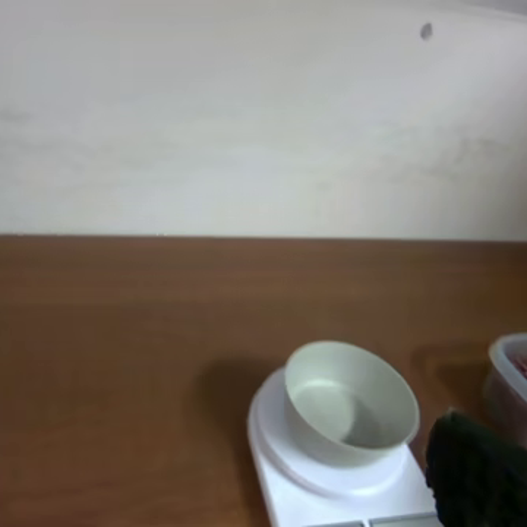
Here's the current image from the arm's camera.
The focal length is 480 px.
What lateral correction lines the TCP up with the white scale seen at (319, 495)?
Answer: 9.0 cm to the right
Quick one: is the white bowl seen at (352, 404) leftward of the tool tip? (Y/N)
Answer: N
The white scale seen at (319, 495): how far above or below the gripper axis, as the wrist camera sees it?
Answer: 28.1 cm down
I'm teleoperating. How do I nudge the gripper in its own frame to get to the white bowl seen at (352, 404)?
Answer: 13.5 cm to the right, then 25.6 cm down, then 28.6 cm forward
